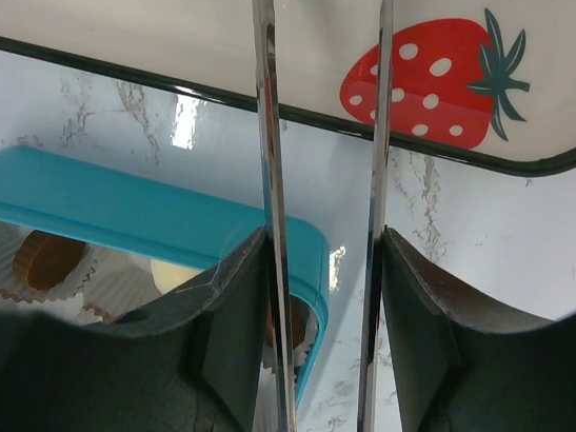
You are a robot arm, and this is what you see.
Which side edge of the image, left or right, would the marble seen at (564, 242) reach if pushed sideways along the longest route out?
left
Counting everything to the gripper's right as seen by the camera, is the marble one of the things counted?
yes
Which side edge, left or right, would the white strawberry-printed tray seen at (532, 36) leave the frame through if it took the longest horizontal path out?
left
